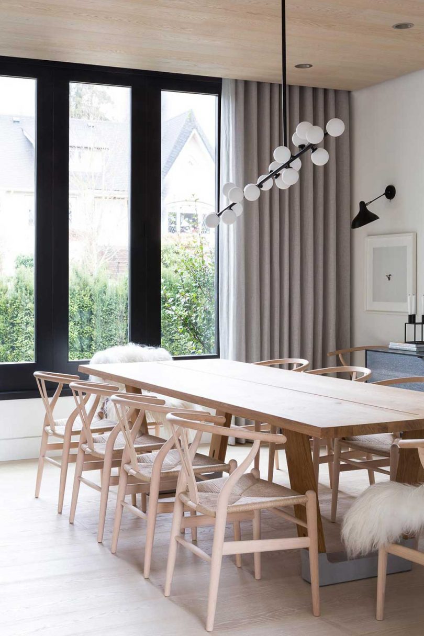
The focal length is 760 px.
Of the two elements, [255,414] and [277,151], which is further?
[277,151]

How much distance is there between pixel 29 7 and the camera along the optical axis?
4.14m

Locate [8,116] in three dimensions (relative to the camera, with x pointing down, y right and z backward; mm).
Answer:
(-1395, -1412, -5293)

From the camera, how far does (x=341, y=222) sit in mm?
6148

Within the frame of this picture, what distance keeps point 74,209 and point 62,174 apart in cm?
26

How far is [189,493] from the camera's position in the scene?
2.73m

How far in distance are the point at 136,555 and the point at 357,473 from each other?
6.64 feet

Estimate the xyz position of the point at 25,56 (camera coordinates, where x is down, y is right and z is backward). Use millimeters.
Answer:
(-1756, -1252, -5117)

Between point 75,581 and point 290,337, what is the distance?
3.31 meters

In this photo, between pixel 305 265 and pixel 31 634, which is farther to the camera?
pixel 305 265

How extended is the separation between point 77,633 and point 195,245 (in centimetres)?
370

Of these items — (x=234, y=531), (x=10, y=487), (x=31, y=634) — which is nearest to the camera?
(x=31, y=634)

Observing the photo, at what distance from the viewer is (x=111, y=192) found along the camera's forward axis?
18.4 feet

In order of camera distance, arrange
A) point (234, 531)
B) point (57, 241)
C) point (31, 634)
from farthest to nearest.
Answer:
point (57, 241) > point (234, 531) > point (31, 634)

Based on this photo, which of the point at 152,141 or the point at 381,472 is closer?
the point at 381,472

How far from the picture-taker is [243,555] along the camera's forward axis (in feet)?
11.1

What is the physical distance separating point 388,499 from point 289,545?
392 mm

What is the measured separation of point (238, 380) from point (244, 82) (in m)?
2.88

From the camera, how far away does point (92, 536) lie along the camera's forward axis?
11.9ft

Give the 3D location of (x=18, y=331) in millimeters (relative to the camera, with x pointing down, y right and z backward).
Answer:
(92, -1361, -5352)

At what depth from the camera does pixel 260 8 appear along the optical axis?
4141mm

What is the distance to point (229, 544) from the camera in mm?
2592

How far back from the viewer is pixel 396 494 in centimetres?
260
